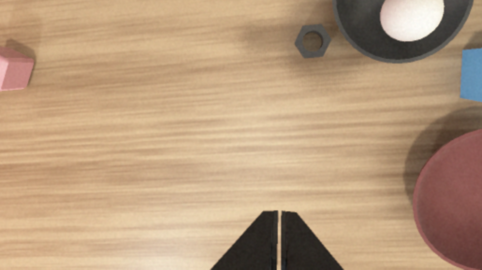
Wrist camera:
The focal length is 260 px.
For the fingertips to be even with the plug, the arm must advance 0.124m.
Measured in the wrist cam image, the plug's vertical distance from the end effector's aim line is 0.048m up.
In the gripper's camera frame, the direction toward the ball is up.
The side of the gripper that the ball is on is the right.
